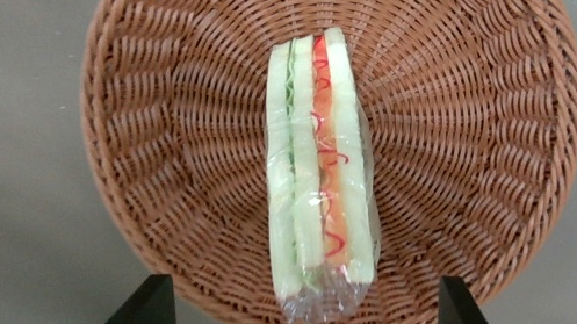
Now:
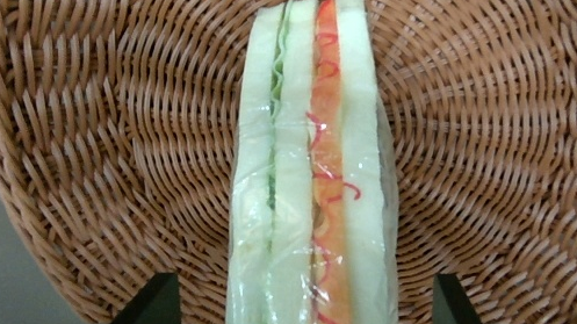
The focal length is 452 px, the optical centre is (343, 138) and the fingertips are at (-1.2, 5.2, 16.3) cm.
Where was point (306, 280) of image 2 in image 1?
[318, 210]
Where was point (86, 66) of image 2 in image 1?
[152, 93]
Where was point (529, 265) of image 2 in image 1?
[478, 216]
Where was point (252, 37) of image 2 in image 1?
[270, 66]
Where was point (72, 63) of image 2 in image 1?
[143, 91]
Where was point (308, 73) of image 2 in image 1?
[310, 87]
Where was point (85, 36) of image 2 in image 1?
[151, 72]
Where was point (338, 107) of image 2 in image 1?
[331, 107]
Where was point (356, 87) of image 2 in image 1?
[342, 93]
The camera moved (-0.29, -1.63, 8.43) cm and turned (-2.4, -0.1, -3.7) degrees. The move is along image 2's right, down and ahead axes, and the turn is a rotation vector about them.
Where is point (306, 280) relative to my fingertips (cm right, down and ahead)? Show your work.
Match in image 1: (318, 210)
Lens distortion: small
Corrected for the turn = (318, 210) rotated by (2.4, 0.1, 3.7) degrees = (315, 189)
Shift in y = 189 − 280 = -91 px
Pixels from centre = 189 − 138 = 51 px
Depth = (focal length × move down − pixels from centre × move ahead) / shift = (452 × (-1.63) − 51 × 8.43) / (-91) = (-736.76 − 429.93) / (-91) = -1166.69 / (-91) = 12.8 cm
Right of the camera = (x − centre x) × depth / focal length = (306 − 343) × 12.8 / 452 = -1.0 cm
Down from the camera = (y − centre y) × depth / focal length = (280 − 138) × 12.8 / 452 = 4.0 cm
From the fingertips = (right, down, depth) − fingertips = (-1.0, 4.0, 12.8) − (-1.2, 5.2, 16.3) = (0.2, -1.2, -3.5) cm
Between the fingers? maybe
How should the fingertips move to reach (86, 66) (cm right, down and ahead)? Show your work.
Match in image 1: (152, 93)
Lens distortion: small
Corrected for the turn = (152, 93) rotated by (2.4, 0.1, 3.7) degrees = (156, 62)
Shift in x = 156 − 86 = 70 px
Pixels from centre = 156 − 343 = -187 px
Depth = (focal length × move right − pixels from centre × move ahead) / shift = (452 × (-0.29) − (-187) × 8.43) / 70 = (-131.08 − (-1576.41)) / 70 = 1445.33 / 70 = 20.6 cm
Right of the camera = (x − centre x) × depth / focal length = (86 − 343) × 20.6 / 452 = -11.7 cm
Down from the camera = (y − centre y) × depth / focal length = (66 − 138) × 20.6 / 452 = -3.3 cm
From the fingertips = (right, down, depth) − fingertips = (-11.7, -3.3, 20.6) − (-1.2, 5.2, 16.3) = (-10.5, -8.5, 4.3) cm
Between the fingers? no
